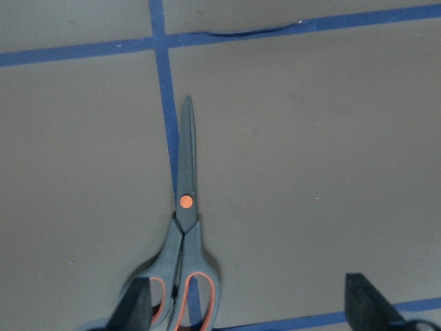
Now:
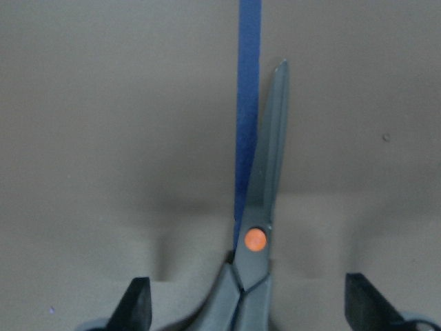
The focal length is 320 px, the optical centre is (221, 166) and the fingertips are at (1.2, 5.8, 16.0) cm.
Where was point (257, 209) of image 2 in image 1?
[185, 183]
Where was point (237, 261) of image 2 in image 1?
[178, 216]
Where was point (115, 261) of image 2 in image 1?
[105, 226]
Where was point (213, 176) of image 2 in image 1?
[157, 168]
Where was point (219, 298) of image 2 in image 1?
[170, 239]
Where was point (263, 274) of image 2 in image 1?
[194, 221]
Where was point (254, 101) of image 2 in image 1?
[175, 121]
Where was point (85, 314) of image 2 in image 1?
[92, 262]
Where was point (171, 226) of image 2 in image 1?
[136, 201]
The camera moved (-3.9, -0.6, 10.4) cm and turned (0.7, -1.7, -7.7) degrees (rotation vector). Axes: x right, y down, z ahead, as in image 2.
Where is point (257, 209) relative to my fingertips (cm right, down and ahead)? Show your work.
Same point in image 1: (185, 183)
Lens distortion: small
Without the rotation = (185, 183) rotated by (-0.7, 1.7, 7.7) degrees = (192, 183)
Shift in x = 192 - 257 = -65 px
Pixels from centre = 192 - 221 = -29 px
Depth = (focal length * move right - pixels from centre * move ahead) / shift = (320 * (-3.9) - (-29) * 10.4) / (-65) = (-1248 - (-301.6)) / (-65) = -946.4 / (-65) = 14.6 cm
Right of the camera = (x - centre x) * depth / focal length = (257 - 221) * 14.6 / 320 = 1.6 cm
Down from the camera = (y - centre y) * depth / focal length = (209 - 166) * 14.6 / 320 = 2.0 cm
From the fingertips = (right, down, depth) - fingertips = (1.6, 2.0, 14.6) - (1.2, 5.8, 16.0) = (0.4, -3.8, -1.4) cm
Would the fingertips close on that exact spot? no
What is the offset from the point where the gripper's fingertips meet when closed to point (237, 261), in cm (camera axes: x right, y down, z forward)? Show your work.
Same point in image 1: (178, 216)
Lens distortion: small
Without the rotation = (178, 216) rotated by (-0.7, 1.7, 7.7) degrees = (181, 214)
Shift in x = 181 - 237 = -56 px
Pixels from centre = 181 - 221 = -40 px
Depth = (focal length * move right - pixels from centre * move ahead) / shift = (320 * (-3.9) - (-40) * 10.4) / (-56) = (-1248 - (-416)) / (-56) = -832 / (-56) = 14.9 cm
Right of the camera = (x - centre x) * depth / focal length = (237 - 221) * 14.9 / 320 = 0.7 cm
Down from the camera = (y - centre y) * depth / focal length = (261 - 166) * 14.9 / 320 = 4.4 cm
From the fingertips = (right, down, depth) - fingertips = (0.7, 4.4, 14.9) - (1.2, 5.8, 16.0) = (-0.5, -1.4, -1.1) cm
Would the fingertips close on that exact spot? maybe
